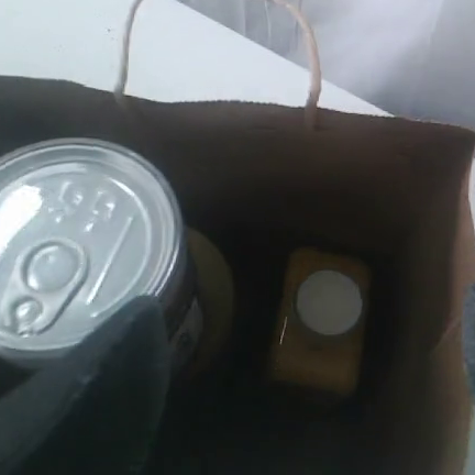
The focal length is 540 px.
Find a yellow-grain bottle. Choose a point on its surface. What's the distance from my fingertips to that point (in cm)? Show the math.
Where the fingertips would meet: at (310, 340), depth: about 12.0 cm
Yellow-grain bottle: at (310, 360), depth: about 29.7 cm
Forward = object depth - fingertip depth = 29.7 - 12.0 = 17.7 cm
Right of the fingertips: about 0.3 cm
Down from the fingertips: about 6.1 cm
Distance = sqrt(forward^2 + right^2 + down^2) = sqrt(17.7^2 + 0.3^2 + 6.1^2) = 18.7 cm
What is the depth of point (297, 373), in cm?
29.8
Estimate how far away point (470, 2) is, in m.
0.493
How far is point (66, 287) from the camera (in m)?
0.163
